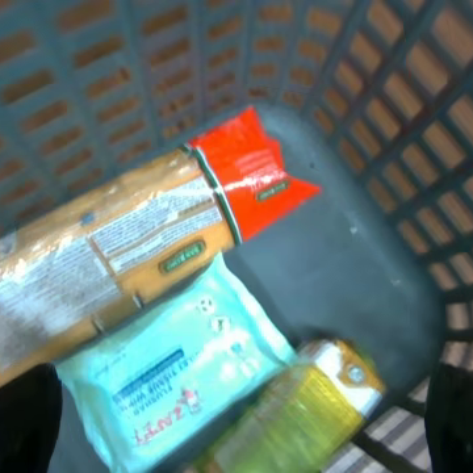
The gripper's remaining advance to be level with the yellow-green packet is 3.8 inches.
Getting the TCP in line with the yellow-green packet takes 1.6 inches right and 4.4 inches down.
